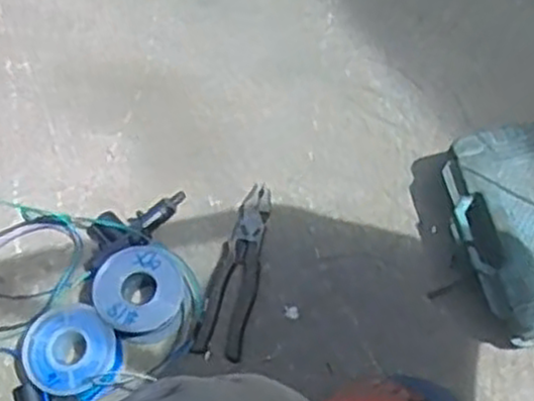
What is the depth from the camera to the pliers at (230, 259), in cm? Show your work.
Edge pixels: (269, 189), (225, 357)
Real size parallel to the image plane ≈ 20.7 cm
Size in pixels = √((269 − 225)² + (357 − 189)²) = 174 px
Focal length ≈ 770 px
Depth = focal length × real size / size in pixels = 770 × 20.7 / 174 = 91.6 cm
